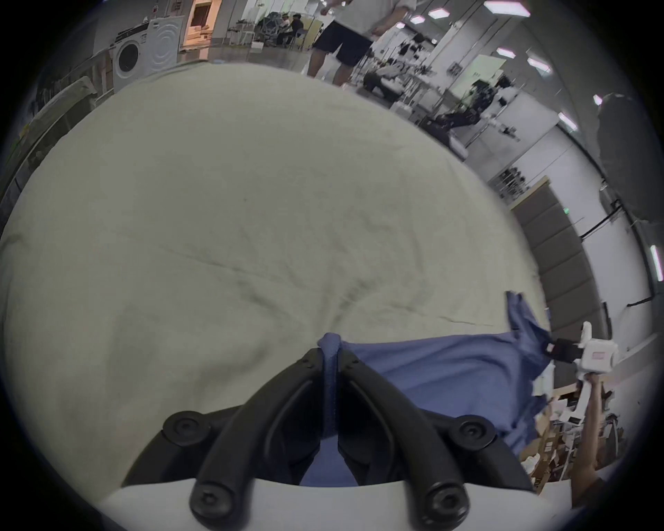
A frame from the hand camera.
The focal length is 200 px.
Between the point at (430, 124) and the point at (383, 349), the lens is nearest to the point at (383, 349).
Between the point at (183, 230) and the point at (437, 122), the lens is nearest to the point at (183, 230).
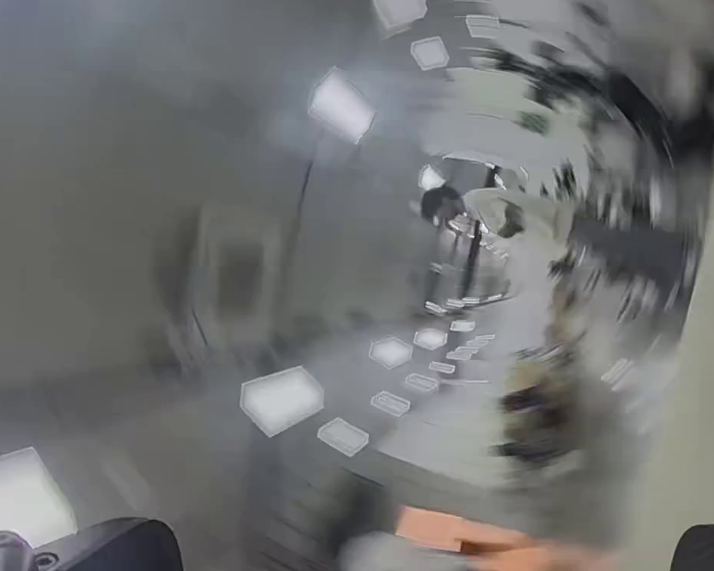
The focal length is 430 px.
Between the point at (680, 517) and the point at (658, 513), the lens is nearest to the point at (680, 517).
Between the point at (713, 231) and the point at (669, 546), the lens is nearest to the point at (669, 546).
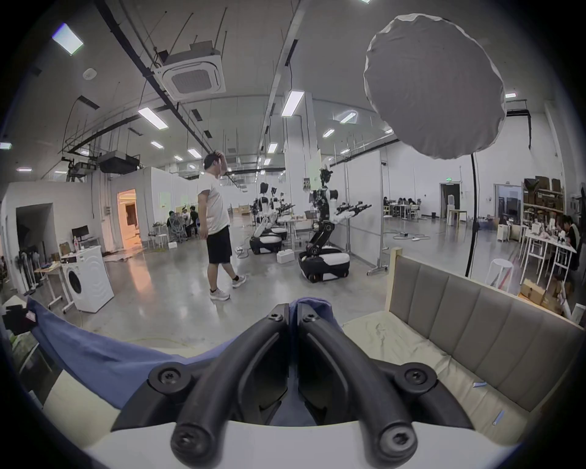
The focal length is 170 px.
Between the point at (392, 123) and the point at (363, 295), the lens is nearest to the point at (392, 123).
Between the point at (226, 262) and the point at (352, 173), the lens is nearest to the point at (226, 262).
